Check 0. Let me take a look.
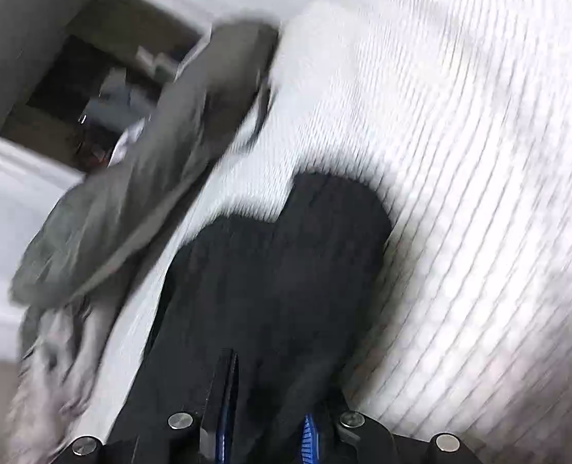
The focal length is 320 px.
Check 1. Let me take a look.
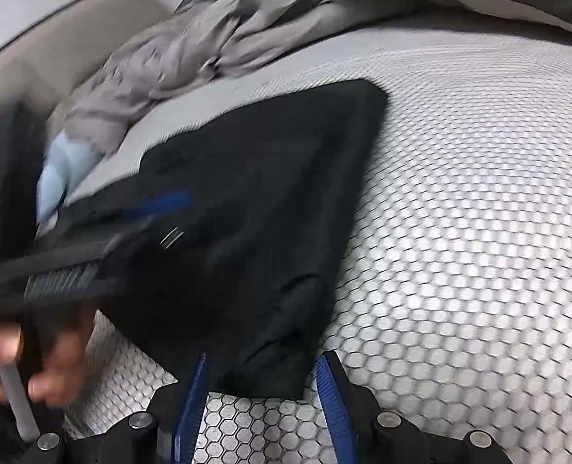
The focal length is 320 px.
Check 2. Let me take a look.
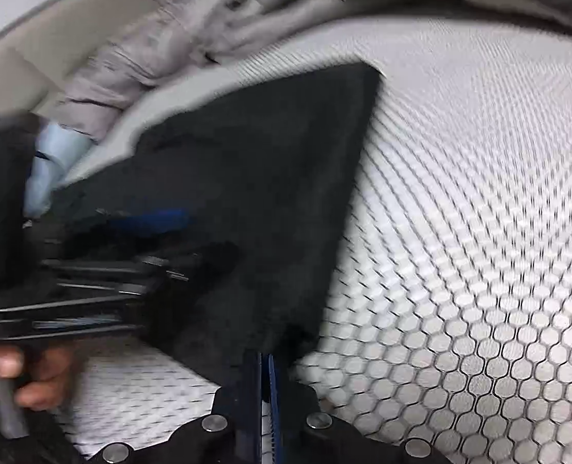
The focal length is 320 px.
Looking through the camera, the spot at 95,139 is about 0.7 metres away.
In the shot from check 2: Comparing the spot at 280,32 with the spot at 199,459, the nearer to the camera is the spot at 199,459.
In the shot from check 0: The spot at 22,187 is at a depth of 1.4 metres.
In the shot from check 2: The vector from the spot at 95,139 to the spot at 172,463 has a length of 0.9 metres.
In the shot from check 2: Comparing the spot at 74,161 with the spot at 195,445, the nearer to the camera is the spot at 195,445.
